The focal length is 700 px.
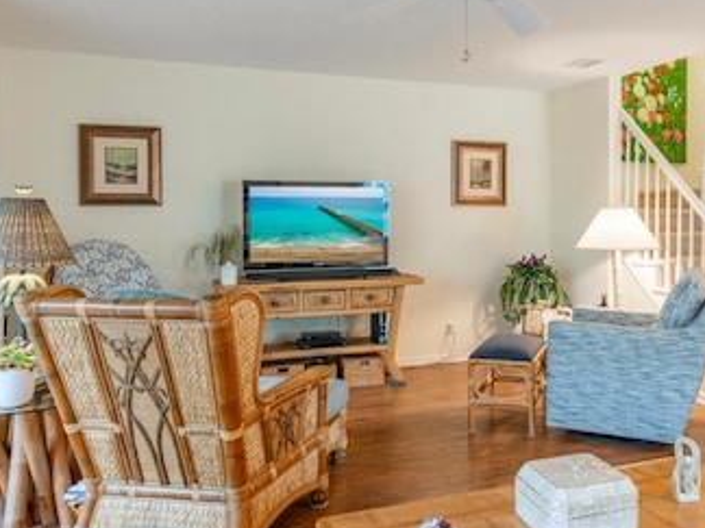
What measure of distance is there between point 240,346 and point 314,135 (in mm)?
3429

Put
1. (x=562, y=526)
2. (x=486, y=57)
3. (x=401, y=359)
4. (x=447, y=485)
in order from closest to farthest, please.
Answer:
(x=562, y=526), (x=447, y=485), (x=486, y=57), (x=401, y=359)

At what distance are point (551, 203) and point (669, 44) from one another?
2.11 m

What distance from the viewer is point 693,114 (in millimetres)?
6415

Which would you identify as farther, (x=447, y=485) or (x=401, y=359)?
(x=401, y=359)

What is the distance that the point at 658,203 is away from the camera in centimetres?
530

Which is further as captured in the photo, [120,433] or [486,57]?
[486,57]

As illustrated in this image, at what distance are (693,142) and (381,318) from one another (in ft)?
11.9

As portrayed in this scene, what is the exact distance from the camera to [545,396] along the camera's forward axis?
4.10 metres

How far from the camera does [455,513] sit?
1.96 metres

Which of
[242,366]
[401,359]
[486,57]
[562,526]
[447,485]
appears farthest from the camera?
[401,359]

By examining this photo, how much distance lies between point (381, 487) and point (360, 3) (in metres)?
2.45

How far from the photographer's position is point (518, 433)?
4.06 meters

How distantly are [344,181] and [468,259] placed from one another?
4.21ft

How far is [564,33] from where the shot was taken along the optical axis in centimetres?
409

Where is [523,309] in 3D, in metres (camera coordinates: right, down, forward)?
(1.42, 0.38, 5.67)

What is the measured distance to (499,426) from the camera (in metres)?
4.21

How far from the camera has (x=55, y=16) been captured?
4.25m

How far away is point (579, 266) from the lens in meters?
5.77

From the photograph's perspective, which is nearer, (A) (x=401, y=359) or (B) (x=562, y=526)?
(B) (x=562, y=526)

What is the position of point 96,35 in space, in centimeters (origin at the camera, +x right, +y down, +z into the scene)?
(-157, -145, 468)

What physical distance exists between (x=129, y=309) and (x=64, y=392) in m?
0.50

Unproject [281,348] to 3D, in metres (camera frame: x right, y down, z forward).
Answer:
(-0.48, 0.61, 5.30)
